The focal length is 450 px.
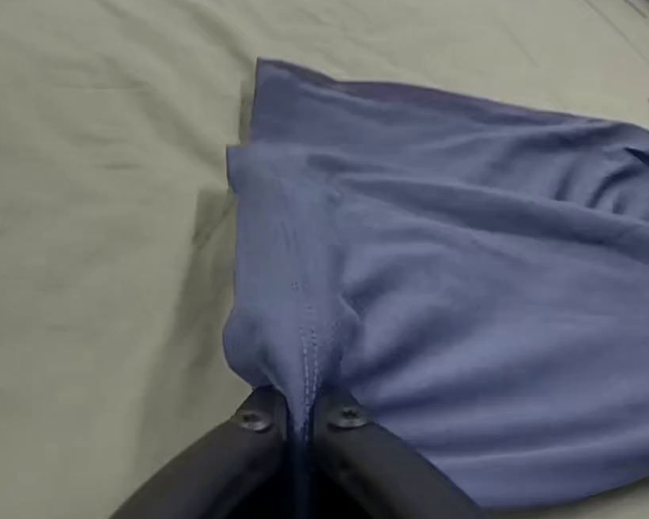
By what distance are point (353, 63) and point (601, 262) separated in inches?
9.81

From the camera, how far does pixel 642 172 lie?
291mm

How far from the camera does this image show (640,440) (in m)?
0.16

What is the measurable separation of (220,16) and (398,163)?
0.26 metres

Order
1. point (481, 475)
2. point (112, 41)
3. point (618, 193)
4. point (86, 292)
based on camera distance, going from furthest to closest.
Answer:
1. point (112, 41)
2. point (618, 193)
3. point (86, 292)
4. point (481, 475)

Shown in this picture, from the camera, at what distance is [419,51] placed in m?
0.39

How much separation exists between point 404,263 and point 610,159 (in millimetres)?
218

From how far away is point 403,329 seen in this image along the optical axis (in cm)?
17.3

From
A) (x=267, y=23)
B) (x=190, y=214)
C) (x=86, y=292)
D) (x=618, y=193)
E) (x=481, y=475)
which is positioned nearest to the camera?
(x=481, y=475)

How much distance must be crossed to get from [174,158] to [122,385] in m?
0.14

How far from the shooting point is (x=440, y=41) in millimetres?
409

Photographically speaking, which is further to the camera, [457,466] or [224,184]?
[224,184]

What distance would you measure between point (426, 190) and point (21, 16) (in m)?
0.44

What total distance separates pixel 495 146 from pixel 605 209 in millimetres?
86

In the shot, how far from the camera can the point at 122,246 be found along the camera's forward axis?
0.21 metres

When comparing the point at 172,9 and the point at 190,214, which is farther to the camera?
the point at 172,9

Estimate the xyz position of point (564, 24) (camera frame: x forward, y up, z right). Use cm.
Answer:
(53.3, 32.9, 35.8)

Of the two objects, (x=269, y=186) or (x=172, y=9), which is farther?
(x=172, y=9)

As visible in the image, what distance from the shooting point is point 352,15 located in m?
0.41

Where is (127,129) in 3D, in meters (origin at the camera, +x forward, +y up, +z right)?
(0.263, 0.082, -0.128)

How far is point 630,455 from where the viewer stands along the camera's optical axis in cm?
15.4

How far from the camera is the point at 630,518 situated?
0.16m

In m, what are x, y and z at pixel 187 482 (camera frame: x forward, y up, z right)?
(0.072, -0.040, -0.023)
